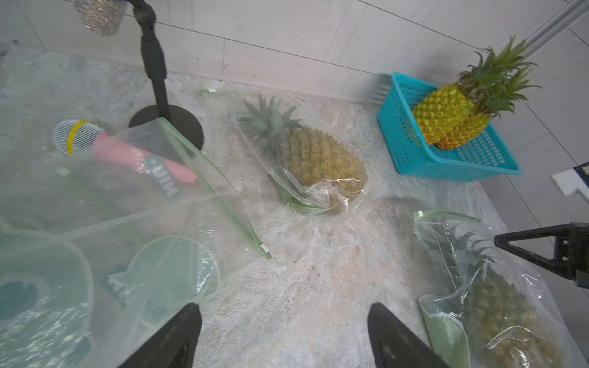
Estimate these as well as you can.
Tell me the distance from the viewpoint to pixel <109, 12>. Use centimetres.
22.3 cm.
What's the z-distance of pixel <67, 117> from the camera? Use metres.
0.309 m.
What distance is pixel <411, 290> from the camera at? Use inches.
15.1 in.
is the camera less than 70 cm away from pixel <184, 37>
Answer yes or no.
Yes.
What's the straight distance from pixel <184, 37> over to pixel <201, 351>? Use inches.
19.2 in.
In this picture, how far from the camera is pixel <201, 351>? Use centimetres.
24.7 cm.
